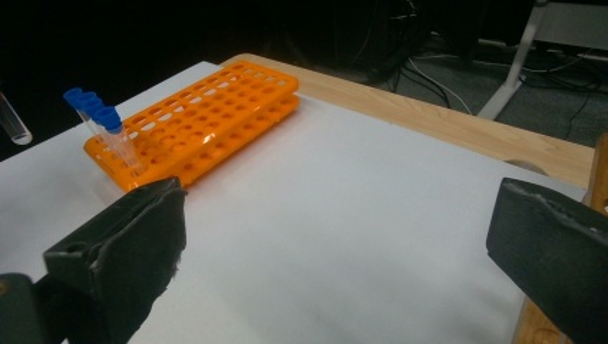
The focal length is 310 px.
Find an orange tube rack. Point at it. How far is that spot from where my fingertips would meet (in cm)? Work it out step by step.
Where the fingertips would meet: at (327, 189), depth ≈ 11.2 cm
Orange tube rack: at (187, 132), depth ≈ 34.6 cm
Forward = object depth − fingertip depth = 34.6 − 11.2 = 23.4 cm
Right of the fingertips ≈ -13.8 cm
Down from the fingertips ≈ -5.0 cm
Straight-line distance = √(forward² + right² + down²) = √(23.4² + (-13.8)² + (-5.0)²) = 27.6 cm
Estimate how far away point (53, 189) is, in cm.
37.3
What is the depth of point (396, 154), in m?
0.351
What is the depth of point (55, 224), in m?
0.333
